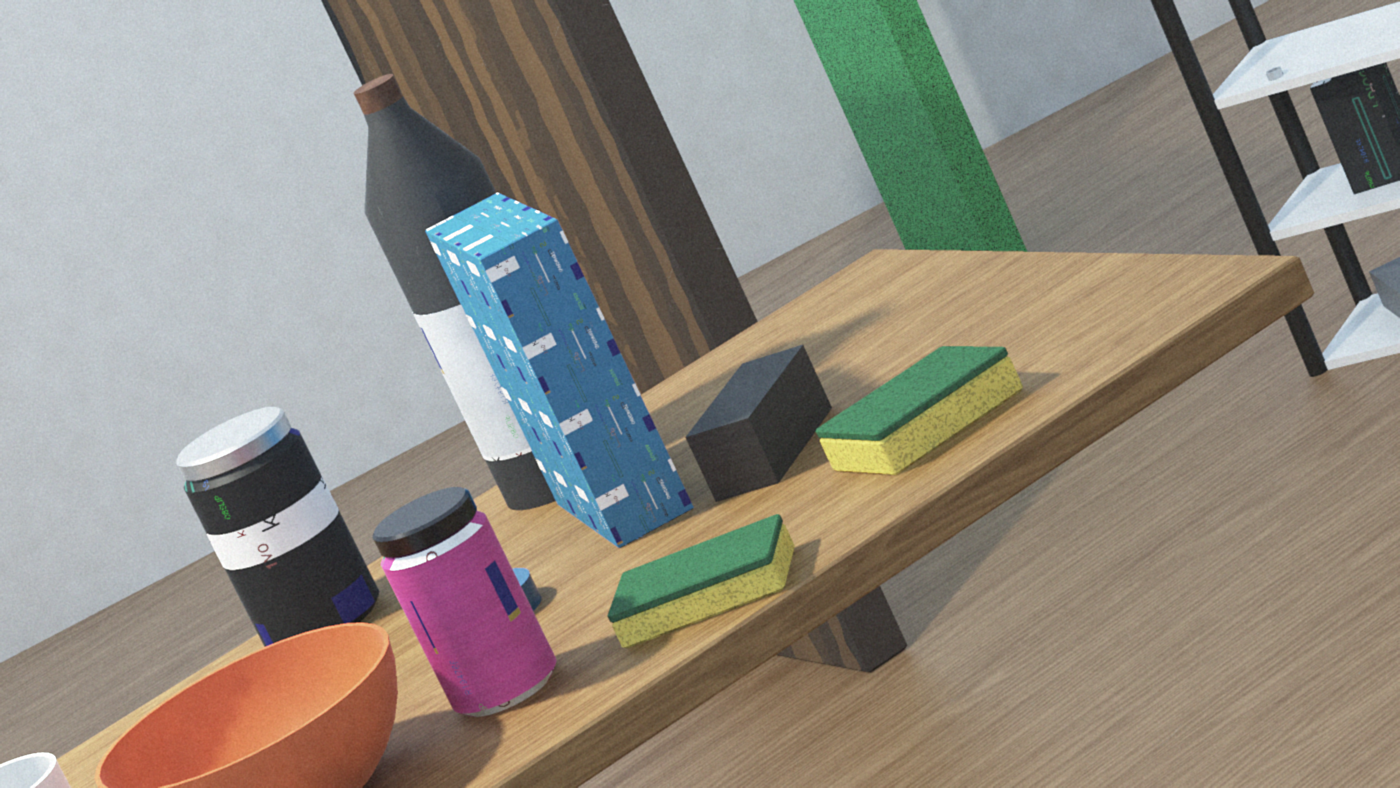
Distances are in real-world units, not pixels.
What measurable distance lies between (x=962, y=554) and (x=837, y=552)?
1850 millimetres

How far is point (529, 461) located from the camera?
284.4cm

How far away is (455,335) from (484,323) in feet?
0.263

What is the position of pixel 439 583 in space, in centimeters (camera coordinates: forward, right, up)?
(246.5, -15.6, -11.3)

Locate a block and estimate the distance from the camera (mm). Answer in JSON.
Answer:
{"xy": [759, 423], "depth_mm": 2671}

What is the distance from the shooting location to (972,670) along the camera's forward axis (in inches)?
158.25

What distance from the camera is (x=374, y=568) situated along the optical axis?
2.892 meters

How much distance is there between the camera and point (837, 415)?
2643mm

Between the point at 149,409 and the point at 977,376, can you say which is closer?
the point at 977,376

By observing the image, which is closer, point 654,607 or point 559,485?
point 654,607

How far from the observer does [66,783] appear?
2.422m

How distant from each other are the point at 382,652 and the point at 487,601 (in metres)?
0.074

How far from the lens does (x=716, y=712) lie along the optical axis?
421.9 centimetres

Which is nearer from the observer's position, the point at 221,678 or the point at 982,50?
the point at 221,678

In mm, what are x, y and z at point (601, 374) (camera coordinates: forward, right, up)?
(2668, -64, 13)

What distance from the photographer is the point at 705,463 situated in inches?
105.65

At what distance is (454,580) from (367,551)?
2.863 meters

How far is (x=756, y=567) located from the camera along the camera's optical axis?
2471mm

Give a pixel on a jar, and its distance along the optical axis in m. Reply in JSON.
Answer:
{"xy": [464, 602], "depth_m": 2.470}
